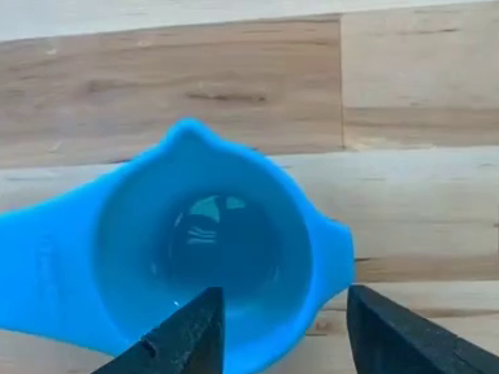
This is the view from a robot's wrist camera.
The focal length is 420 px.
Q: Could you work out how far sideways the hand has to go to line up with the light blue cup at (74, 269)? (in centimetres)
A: Around 6.0 cm to the left.
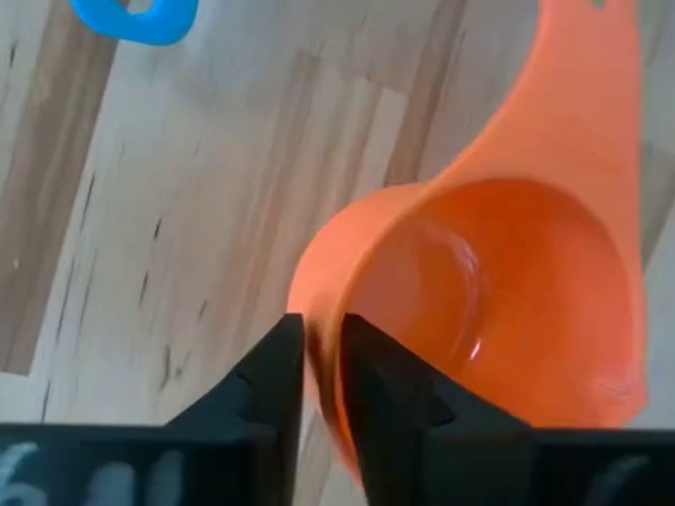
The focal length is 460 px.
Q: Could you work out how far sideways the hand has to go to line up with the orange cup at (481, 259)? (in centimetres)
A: Around 5.2 cm to the right.
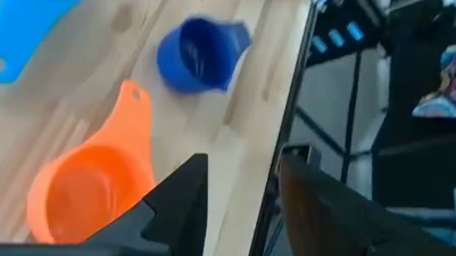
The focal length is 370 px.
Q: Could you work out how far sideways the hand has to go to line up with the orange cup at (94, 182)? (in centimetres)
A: Around 10.9 cm to the left.
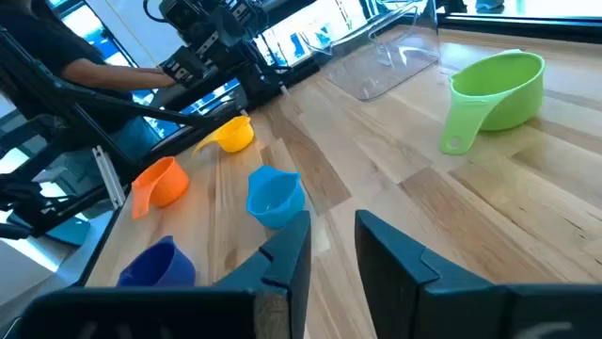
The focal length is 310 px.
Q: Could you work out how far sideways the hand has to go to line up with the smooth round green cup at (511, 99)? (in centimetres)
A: Around 17.0 cm to the right.
